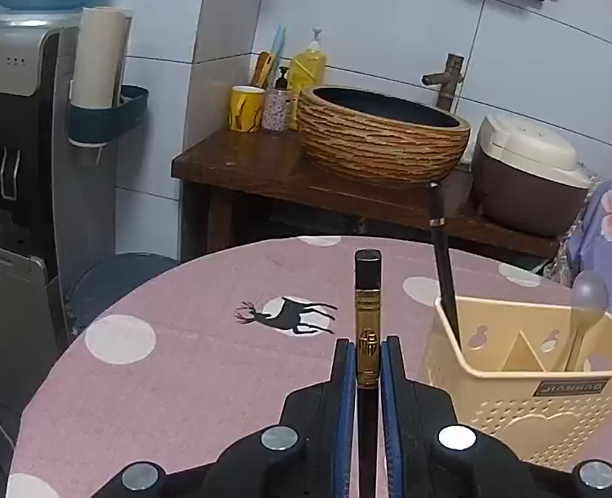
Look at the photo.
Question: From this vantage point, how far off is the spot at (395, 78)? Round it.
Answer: The spot at (395, 78) sits about 115 cm away.

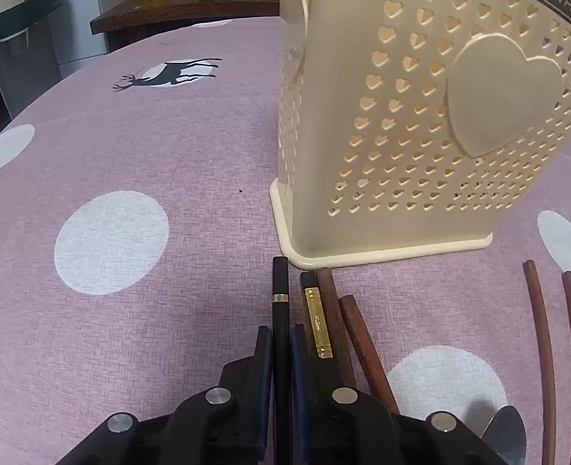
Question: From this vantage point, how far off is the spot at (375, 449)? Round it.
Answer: The spot at (375, 449) sits about 5 cm away.

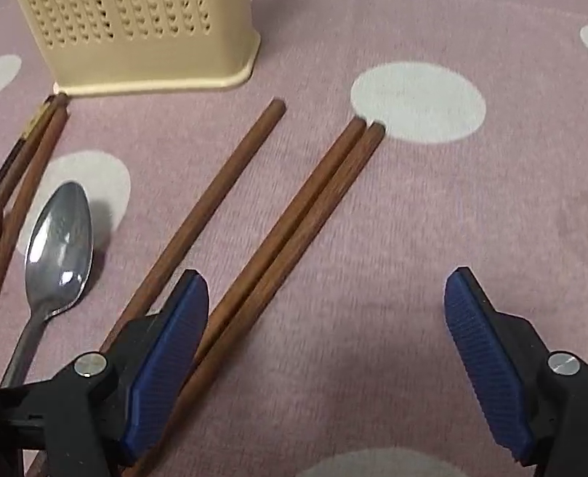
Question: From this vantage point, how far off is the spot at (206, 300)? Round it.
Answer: The spot at (206, 300) sits about 12 cm away.

